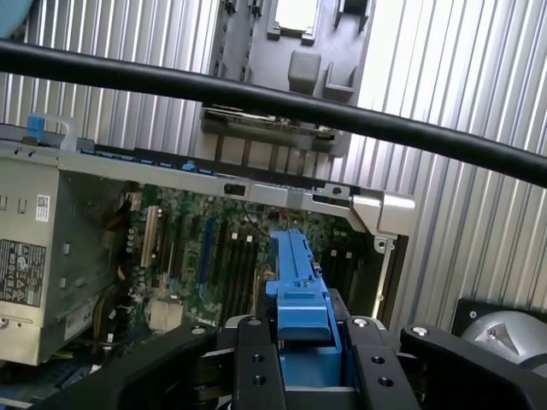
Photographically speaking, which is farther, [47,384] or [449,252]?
[449,252]

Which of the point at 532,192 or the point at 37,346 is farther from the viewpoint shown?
the point at 532,192

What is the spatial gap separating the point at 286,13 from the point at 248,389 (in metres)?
0.47

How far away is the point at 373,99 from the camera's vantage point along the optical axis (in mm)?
464

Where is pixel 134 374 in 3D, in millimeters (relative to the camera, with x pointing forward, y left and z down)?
(82, 34, 41)

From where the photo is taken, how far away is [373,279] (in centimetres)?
35.0

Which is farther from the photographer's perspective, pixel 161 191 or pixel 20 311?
pixel 161 191

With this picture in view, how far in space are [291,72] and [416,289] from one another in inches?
13.90

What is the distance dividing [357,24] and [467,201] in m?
0.29

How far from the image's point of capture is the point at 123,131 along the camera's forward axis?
47.9 centimetres

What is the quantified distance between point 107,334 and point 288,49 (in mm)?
445

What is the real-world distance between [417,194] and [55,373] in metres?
0.53

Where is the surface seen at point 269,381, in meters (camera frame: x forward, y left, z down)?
(0.079, 0.001, 0.041)

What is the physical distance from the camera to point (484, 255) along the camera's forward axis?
18.86 inches

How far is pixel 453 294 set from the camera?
0.48m

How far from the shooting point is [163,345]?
0.09 m

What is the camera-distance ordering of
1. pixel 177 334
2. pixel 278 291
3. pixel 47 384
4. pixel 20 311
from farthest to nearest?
pixel 47 384 > pixel 20 311 > pixel 278 291 > pixel 177 334

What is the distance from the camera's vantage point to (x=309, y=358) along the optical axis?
0.11 meters

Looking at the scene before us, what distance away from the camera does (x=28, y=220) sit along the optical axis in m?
0.33

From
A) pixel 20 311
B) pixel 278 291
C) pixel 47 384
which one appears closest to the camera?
pixel 278 291

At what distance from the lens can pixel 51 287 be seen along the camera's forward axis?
34.5 centimetres

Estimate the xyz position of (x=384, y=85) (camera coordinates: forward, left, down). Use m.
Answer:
(0.462, -0.153, -0.170)

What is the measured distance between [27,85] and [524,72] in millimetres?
697
